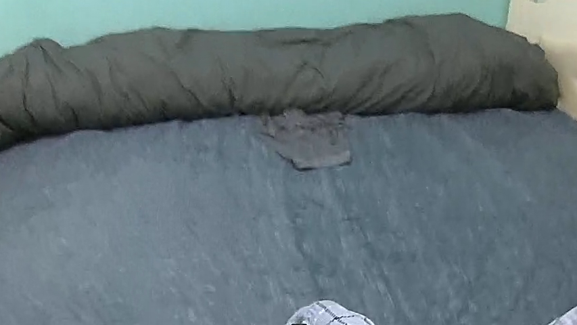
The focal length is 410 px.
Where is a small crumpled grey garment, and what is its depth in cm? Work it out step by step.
Position in the image: (310, 139)
Edges: (268, 144), (346, 135)
Span in pixels = sqrt((346 - 268)**2 + (144 - 135)**2) = 79 px
True span ~ 18.4 cm
Depth = focal length * true span / span in pixels = 410 * 18.4 / 79 = 95.5 cm
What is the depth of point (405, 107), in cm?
104.9
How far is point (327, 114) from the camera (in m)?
1.016
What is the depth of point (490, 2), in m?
1.223
